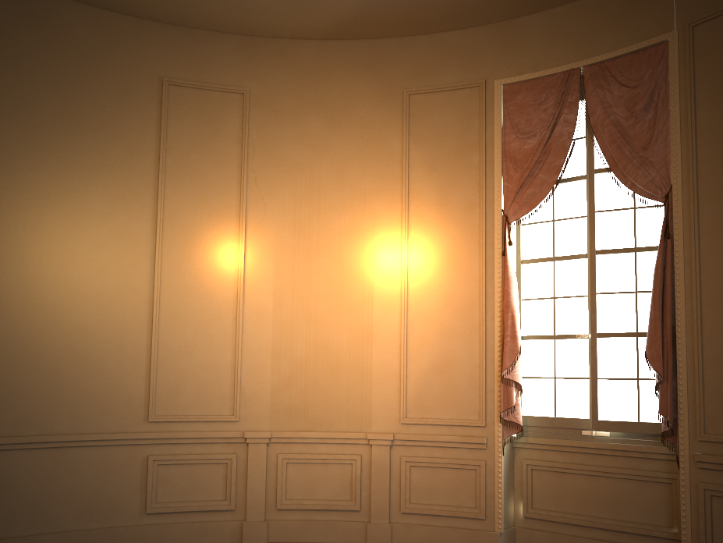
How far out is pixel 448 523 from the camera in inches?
211

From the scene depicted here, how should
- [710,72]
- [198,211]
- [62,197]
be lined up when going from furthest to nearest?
[198,211], [62,197], [710,72]

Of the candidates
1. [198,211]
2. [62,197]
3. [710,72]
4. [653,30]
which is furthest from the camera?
[198,211]

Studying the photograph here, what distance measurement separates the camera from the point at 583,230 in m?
5.36

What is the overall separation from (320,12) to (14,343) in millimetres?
3470

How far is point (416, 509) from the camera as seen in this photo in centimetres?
542

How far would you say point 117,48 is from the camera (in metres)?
5.76

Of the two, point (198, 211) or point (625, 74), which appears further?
point (198, 211)

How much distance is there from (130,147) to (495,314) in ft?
10.6

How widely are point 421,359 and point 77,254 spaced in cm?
281

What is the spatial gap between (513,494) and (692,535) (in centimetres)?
144

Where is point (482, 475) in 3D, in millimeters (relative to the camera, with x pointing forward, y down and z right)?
(5273, 1585, 940)

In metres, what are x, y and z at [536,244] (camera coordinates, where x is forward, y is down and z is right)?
(5.59, -0.22, 1.42)

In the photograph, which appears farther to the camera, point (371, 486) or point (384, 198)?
point (384, 198)

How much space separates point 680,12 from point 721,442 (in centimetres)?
292

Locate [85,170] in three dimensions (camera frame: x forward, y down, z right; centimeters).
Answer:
(552, -78, -215)

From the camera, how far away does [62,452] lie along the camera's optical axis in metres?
5.18

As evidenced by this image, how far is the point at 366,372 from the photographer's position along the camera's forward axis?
5697mm

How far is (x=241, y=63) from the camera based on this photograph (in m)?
6.08

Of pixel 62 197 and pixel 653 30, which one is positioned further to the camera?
pixel 62 197

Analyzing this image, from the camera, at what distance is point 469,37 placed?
5.87 m

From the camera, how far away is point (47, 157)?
17.7 feet

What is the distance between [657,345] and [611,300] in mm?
579
